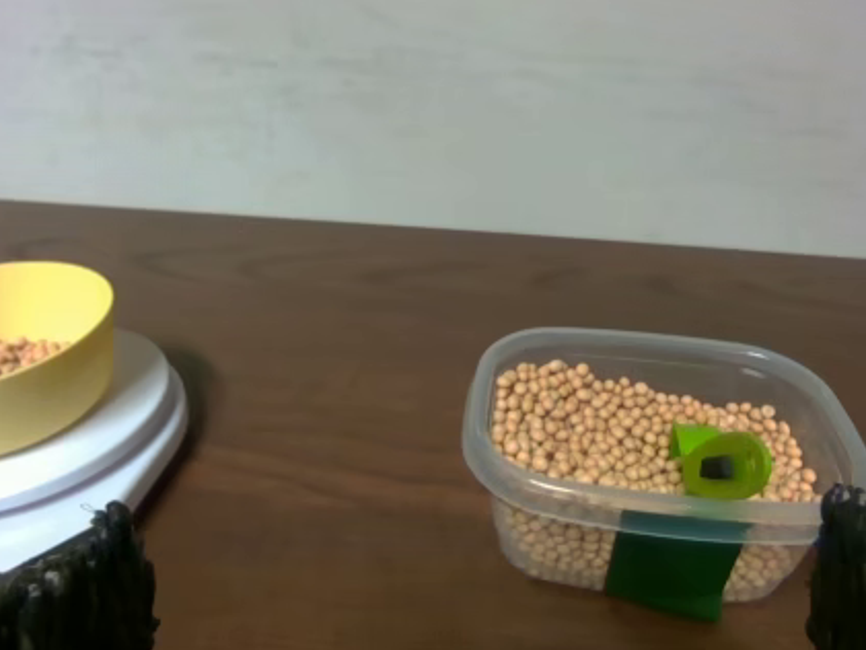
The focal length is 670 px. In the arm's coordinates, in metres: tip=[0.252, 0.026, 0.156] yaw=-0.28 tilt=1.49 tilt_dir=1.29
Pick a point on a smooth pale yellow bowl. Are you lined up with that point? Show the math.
Smooth pale yellow bowl: pixel (25, 299)
Where the gripper would land if it went straight down: below the image
Error right in the image ≈ -0.237 m
Error up in the image ≈ 0.248 m
Image right, in the arm's axes = (cos(yaw), sin(yaw)) = (cos(-0.28), sin(-0.28)) = (0.961, -0.276)
Image up, in the arm's axes = (-sin(yaw), cos(yaw)) = (0.276, 0.961)
Move = error right · image right + error up · image up = -0.237 · (0.961, -0.276) + 0.248 · (0.276, 0.961) = (-0.159, 0.304) m
Target = tip + move = (0.252, 0.026) + (-0.159, 0.304) = (0.093, 0.330) m
Distance to move = √((-0.159)² + 0.304²) = 0.343 m
Lined up (within 0.02 m)? 0.343 ≥ 0.02, so no
